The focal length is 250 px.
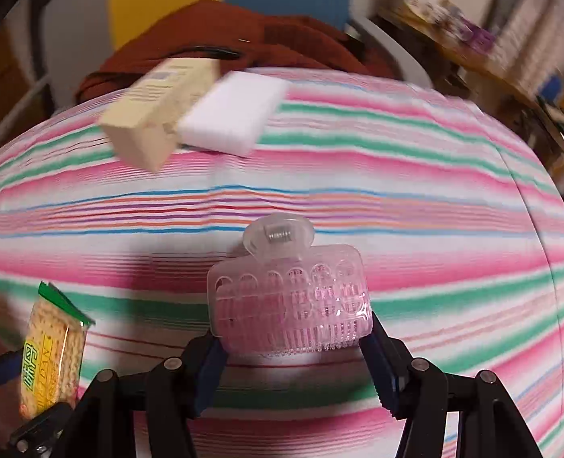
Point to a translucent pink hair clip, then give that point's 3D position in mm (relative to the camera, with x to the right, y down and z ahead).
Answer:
[291, 301], at (3, 26, 88)

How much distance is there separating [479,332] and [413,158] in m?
0.151

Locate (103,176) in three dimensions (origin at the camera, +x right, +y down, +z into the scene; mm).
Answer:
(-153, -48, 167)

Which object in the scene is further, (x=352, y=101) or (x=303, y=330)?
(x=352, y=101)

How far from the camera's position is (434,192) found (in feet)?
0.566

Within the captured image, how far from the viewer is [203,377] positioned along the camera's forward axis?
69 millimetres

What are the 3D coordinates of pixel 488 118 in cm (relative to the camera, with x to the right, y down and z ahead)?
(32.2, -18.8, 26.0)

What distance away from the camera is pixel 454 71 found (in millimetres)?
601

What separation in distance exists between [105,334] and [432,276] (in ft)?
0.696

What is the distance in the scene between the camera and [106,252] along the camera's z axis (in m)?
0.137

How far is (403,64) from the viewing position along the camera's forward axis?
13.28 inches

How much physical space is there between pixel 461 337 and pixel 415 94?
27.7 centimetres

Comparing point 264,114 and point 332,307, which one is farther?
point 264,114

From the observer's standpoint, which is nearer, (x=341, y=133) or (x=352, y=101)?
(x=341, y=133)

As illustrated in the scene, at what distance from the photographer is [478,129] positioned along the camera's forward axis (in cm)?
23.0

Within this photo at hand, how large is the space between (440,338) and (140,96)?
0.262m

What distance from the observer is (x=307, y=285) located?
89mm

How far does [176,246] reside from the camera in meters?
0.142
